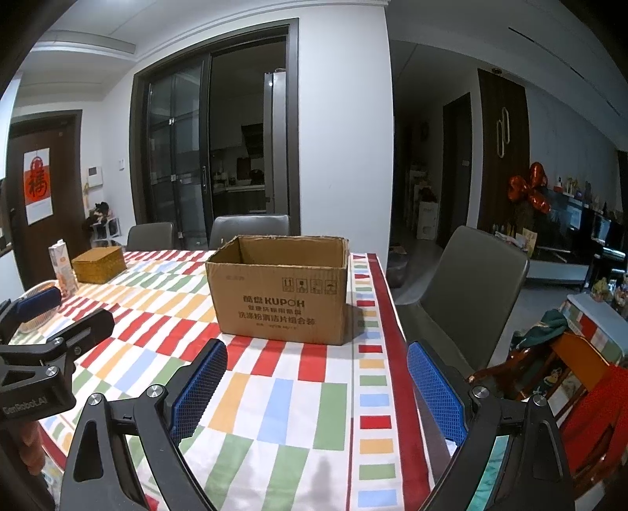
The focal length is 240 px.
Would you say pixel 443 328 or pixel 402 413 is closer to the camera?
pixel 402 413

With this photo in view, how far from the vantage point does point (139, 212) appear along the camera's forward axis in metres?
1.75

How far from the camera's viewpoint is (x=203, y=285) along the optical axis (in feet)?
2.05

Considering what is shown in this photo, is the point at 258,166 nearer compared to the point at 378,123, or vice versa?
the point at 378,123

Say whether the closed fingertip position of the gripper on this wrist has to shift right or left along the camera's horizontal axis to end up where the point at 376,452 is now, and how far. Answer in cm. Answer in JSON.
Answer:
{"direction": "right", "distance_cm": 6.9}

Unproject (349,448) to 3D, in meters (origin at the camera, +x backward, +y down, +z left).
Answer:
(-0.232, 0.213, -0.038)

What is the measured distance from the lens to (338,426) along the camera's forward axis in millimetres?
263

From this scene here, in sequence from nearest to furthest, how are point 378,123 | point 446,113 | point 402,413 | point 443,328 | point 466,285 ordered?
point 402,413 < point 466,285 < point 443,328 < point 378,123 < point 446,113

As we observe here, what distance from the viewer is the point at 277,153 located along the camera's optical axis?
5.348ft

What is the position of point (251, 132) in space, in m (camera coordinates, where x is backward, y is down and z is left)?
(-3.304, -2.201, 1.055)

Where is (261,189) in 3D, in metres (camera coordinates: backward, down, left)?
(-3.444, -1.219, 0.839)

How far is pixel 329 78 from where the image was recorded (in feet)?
3.86

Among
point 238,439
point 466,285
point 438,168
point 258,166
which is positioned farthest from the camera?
point 258,166

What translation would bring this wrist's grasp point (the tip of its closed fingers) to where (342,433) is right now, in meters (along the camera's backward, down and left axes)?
(-0.124, 0.167, -0.030)

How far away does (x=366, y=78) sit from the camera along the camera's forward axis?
1150 mm

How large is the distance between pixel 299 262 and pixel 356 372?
0.26 metres

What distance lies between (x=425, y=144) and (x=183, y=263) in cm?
415.5

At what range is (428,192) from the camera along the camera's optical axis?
3.35 m

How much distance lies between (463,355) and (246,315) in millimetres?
688

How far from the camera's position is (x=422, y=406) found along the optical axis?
27.7cm

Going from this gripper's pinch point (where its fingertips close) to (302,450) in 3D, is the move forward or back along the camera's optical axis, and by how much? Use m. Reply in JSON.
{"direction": "forward", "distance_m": 0.101}

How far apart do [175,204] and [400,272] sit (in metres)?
2.08

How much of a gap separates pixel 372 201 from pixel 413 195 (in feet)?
8.33

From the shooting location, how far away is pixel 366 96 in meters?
1.21

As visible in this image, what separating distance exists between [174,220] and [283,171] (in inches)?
42.62

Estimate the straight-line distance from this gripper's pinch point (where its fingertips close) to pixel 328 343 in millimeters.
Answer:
296

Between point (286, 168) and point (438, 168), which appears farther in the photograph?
point (438, 168)
